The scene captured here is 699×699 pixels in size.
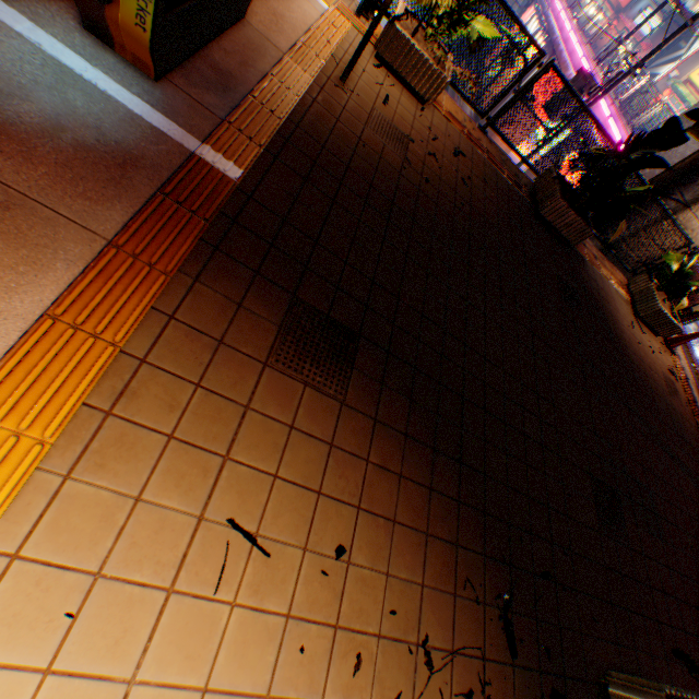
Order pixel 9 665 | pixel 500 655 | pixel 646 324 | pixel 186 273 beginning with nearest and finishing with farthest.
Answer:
pixel 9 665, pixel 186 273, pixel 500 655, pixel 646 324

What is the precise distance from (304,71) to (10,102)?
2.71 meters

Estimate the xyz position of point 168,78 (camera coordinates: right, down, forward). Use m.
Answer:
(-1.33, -2.00, 2.57)

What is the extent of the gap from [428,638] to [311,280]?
2415 millimetres

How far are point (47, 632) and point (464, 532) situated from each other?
7.62 feet

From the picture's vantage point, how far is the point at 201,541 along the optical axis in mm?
1622

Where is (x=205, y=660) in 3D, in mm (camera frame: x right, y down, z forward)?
(-606, 1310, 1474)

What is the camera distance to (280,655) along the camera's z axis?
1.63m

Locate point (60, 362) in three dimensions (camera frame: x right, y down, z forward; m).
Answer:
(-1.30, 0.06, 1.57)

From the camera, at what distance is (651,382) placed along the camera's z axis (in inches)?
247

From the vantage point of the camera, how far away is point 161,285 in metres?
1.95

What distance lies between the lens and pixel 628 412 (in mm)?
5137

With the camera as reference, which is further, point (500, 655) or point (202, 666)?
point (500, 655)

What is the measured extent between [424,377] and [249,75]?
10.1 ft

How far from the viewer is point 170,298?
1969 millimetres

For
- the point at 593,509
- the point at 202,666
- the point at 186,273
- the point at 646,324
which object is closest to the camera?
the point at 202,666

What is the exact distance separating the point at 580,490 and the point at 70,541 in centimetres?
419

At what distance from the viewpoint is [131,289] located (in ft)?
6.07

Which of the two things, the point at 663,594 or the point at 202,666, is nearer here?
the point at 202,666

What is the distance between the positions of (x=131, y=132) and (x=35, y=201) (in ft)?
2.65

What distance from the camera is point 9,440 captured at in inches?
54.2

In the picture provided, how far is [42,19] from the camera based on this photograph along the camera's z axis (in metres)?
2.17

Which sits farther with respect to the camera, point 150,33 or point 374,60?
point 374,60
